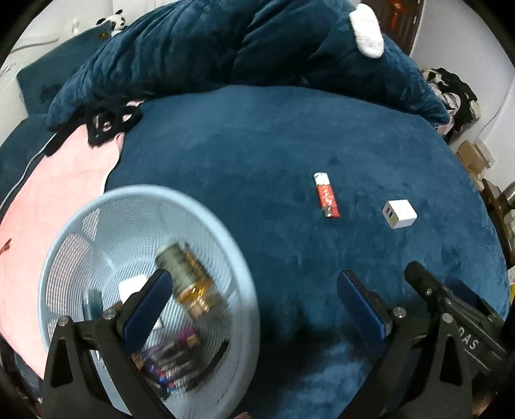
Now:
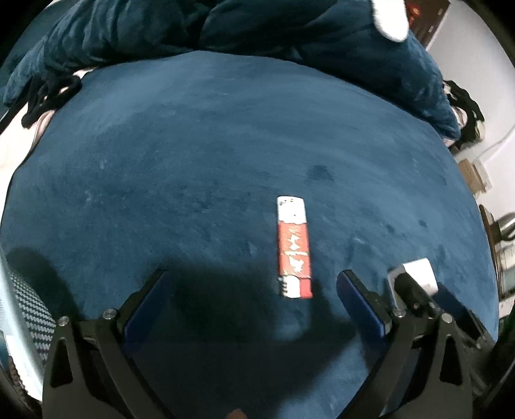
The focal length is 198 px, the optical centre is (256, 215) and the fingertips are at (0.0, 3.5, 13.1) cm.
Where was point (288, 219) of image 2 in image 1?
[321, 183]
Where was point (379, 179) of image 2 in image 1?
[374, 161]
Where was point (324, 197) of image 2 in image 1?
[338, 173]
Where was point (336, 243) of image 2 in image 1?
[348, 194]
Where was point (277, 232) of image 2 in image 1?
[316, 189]
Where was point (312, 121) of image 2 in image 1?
[326, 131]
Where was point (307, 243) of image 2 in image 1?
[332, 193]
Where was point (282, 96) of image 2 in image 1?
[304, 117]
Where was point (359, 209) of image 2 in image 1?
[359, 178]
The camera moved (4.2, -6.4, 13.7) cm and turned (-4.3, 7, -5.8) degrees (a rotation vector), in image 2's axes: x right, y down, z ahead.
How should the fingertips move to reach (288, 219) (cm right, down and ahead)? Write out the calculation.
Match in image 1: (321, 183)
Lens distortion: small
Corrected for the turn = (321, 183) rotated by (4.3, -7, 5.8) degrees = (299, 174)
Shift in y = 174 − 219 = -45 px
Pixels from centre = 174 − 215 = -41 px
Depth = (focal length × move down − pixels from centre × move ahead) ÷ shift = (198 × (-6.4) − (-41) × 13.7) ÷ (-45) = (-1267.2 − (-561.7)) ÷ (-45) = -705.5 ÷ (-45) = 15.7 cm
Right of the camera = (x − centre x) × depth ÷ focal length = (288 − 256) × 15.7 ÷ 198 = 2.5 cm
Down from the camera = (y − centre y) × depth ÷ focal length = (219 − 215) × 15.7 ÷ 198 = 0.3 cm
Offset = (right, down, depth) − fingertips = (2.5, 0.3, 15.7) − (0.0, 3.5, 13.1) = (2.5, -3.2, 2.6) cm
Between the fingers? no
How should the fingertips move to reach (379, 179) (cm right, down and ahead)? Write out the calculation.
Match in image 1: (374, 161)
Lens distortion: too large to triangulate
Depth by eye ≈ 20.6 cm
Right of the camera ≈ 15.0 cm
Down from the camera ≈ -4.4 cm
Offset = (right, down, depth) − fingertips = (15.0, -4.4, 20.6) − (0.0, 3.5, 13.1) = (15.0, -7.9, 7.5) cm
Between the fingers? no
